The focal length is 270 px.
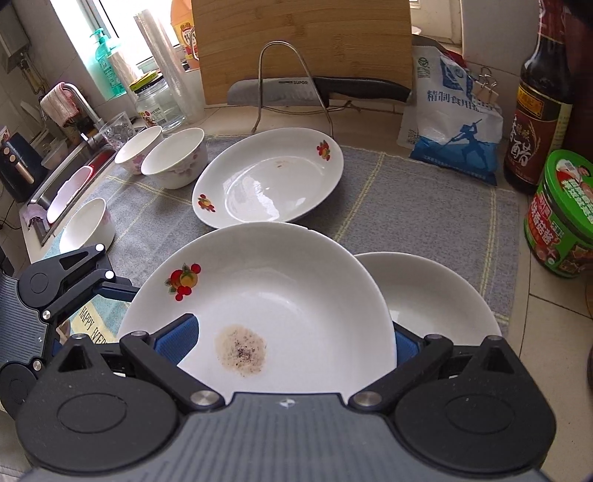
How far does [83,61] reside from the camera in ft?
2.012

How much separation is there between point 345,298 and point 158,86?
2.011 feet

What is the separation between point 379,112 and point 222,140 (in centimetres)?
26.5

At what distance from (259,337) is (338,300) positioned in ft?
0.163

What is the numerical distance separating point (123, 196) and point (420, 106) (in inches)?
19.30

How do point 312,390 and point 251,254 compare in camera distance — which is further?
point 251,254

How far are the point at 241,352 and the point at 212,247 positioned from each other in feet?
0.221

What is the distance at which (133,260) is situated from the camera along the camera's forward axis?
1.094ft

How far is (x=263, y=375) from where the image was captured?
0.141 m

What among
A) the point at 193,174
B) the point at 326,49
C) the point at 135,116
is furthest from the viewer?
the point at 135,116

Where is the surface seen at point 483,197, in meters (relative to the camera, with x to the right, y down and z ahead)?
(0.216, -0.061, 0.242)

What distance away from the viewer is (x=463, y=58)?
24.0 cm

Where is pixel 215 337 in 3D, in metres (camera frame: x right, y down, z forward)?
(-0.042, 0.051, 0.160)

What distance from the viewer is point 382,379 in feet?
0.210

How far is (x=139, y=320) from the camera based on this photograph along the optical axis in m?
0.159

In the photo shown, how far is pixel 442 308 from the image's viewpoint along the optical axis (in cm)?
17.0

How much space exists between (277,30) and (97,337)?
0.478 metres

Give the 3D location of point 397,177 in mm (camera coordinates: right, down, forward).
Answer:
(127, -85, 290)

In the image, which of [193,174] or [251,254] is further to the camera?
[193,174]

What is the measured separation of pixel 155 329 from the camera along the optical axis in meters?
0.163

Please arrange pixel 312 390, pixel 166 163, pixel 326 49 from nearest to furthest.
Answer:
1. pixel 312 390
2. pixel 326 49
3. pixel 166 163

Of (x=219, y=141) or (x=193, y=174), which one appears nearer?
(x=193, y=174)

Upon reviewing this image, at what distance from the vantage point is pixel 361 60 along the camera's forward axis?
0.929 feet
